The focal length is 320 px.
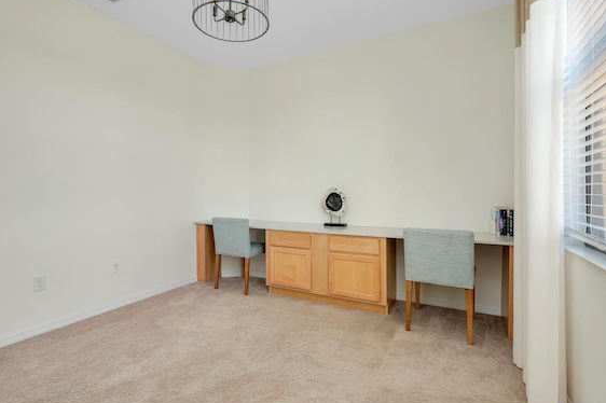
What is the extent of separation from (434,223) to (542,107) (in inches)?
67.0

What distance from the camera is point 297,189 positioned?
3.78 m

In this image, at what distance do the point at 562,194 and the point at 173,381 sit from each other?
7.25 feet

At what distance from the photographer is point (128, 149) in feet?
9.95

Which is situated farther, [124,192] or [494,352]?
[124,192]

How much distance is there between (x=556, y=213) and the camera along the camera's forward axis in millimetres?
1484

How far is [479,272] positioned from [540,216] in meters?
1.59

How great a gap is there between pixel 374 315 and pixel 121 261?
2.41 meters

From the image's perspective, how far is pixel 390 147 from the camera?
10.6 feet

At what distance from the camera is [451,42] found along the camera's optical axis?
299 centimetres

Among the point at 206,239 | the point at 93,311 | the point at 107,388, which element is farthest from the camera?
the point at 206,239

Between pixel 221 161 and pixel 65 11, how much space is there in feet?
6.64

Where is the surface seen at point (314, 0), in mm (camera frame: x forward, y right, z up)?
(2637, 90, 1674)

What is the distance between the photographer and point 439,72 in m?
3.03

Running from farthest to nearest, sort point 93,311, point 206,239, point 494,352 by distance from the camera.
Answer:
point 206,239 → point 93,311 → point 494,352

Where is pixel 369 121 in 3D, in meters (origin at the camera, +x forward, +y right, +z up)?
(3.34, 0.69, 0.84)

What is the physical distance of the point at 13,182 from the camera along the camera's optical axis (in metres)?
2.23

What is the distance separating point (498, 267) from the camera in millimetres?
2862

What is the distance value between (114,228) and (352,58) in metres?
2.96

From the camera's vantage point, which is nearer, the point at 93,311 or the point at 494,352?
the point at 494,352

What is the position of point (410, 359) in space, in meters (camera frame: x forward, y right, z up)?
(2.08, 0.69, -1.02)

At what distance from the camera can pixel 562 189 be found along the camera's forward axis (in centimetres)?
148

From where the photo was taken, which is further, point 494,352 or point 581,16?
point 494,352
